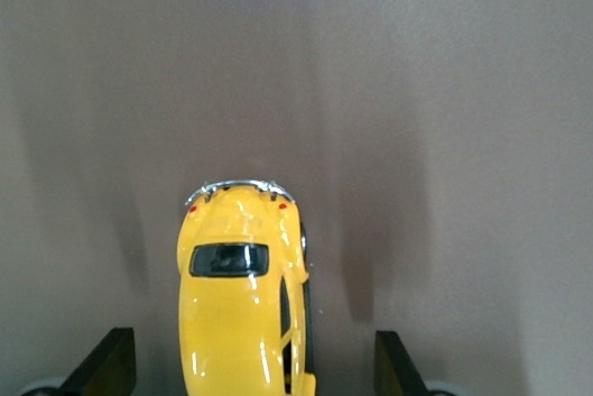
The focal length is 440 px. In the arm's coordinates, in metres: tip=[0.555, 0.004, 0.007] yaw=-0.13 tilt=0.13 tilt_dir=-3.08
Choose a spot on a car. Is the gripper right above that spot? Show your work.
Car: pixel (246, 319)
Going straight down, the gripper lands at: (258, 342)
Offset right in the image ≈ 0.002 m
Offset up in the image ≈ 0.022 m
Image right, in the arm's axes = (cos(yaw), sin(yaw)) = (cos(-0.13), sin(-0.13)) = (0.992, -0.130)
Image up, in the arm's axes = (-sin(yaw), cos(yaw)) = (0.130, 0.992)
Move = offset right · image right + offset up · image up = 0.002 · (0.992, -0.130) + 0.022 · (0.130, 0.992) = (0.005, 0.022) m
Target = tip + move = (0.555, 0.004) + (0.005, 0.022) = (0.560, 0.026) m
Distance to move = √(0.005² + 0.022²) = 0.023 m
Lined up (within 0.02 m)? 0.023 ≥ 0.02, so no
